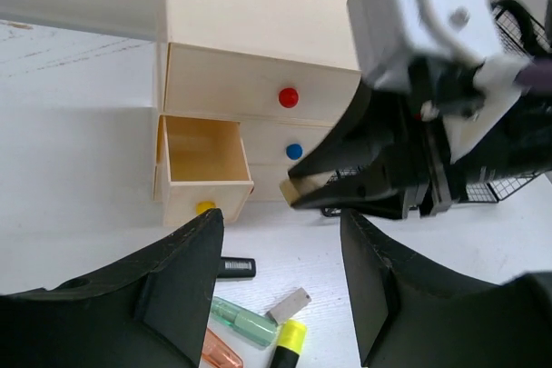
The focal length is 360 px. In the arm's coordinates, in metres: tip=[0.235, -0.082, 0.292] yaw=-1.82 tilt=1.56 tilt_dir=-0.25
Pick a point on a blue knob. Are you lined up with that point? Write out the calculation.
Blue knob: at (293, 149)
Spot straight below the gripper: (193, 358)
Gap right in the picture ≈ 0.065 m
Gap up in the picture ≈ 0.200 m
Picture right, in the arm's axes = (cos(yaw), sin(yaw)) = (cos(-1.82), sin(-1.82)) = (-0.247, -0.969)
Picture up, in the arm's axes = (-sin(yaw), cos(yaw)) = (0.969, -0.247)
Move = gap right × picture right + gap up × picture up = 0.065 × (-0.247, -0.969) + 0.200 × (0.969, -0.247) = (0.178, -0.112) m
Goal = tip + move = (0.235, -0.082) + (0.178, -0.112) = (0.413, -0.194) m
Distance to move = √(0.178² + (-0.112)²) = 0.210 m
Lined up (within 0.02 m)? 0.210 ≥ 0.02, so no
